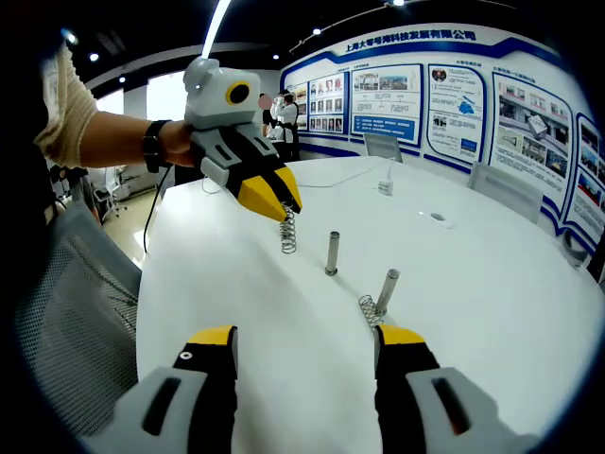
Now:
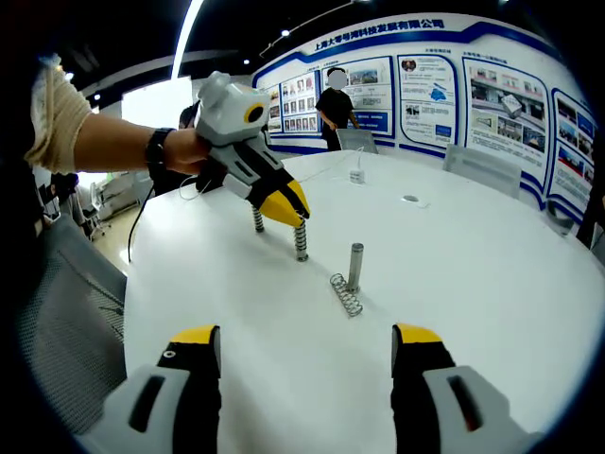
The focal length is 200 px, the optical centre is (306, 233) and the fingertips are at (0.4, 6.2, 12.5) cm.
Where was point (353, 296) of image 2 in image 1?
[379, 317]
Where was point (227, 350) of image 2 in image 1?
[243, 350]
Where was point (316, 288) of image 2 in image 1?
[342, 306]
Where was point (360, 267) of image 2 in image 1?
[391, 292]
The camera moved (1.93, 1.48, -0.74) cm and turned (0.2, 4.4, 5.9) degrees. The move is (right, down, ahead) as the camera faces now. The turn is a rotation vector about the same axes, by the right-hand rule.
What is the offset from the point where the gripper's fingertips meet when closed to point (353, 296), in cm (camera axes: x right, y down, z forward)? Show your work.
Match in image 1: (379, 317)
Lens distortion: too large to triangulate
Estimated depth ≈ 19.1 cm
Right of the camera ≈ 4.8 cm
Down from the camera ≈ 6.4 cm
From the fingertips = (right, down, depth) - fingertips = (4.8, 6.4, 19.1) - (0.4, 6.2, 12.5) = (4.4, 0.2, 6.6) cm
If I closed now, would that point be between the fingertips? no
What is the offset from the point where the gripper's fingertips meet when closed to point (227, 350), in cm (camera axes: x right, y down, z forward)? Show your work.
Match in image 1: (243, 350)
Lens distortion: too large to triangulate
Estimated depth ≈ 14.7 cm
Right of the camera ≈ -7.1 cm
Down from the camera ≈ 10.5 cm
From the fingertips = (right, down, depth) - fingertips = (-7.1, 10.5, 14.7) - (0.4, 6.2, 12.5) = (-7.5, 4.3, 2.2) cm
If I closed now, would that point be between the fingertips? no
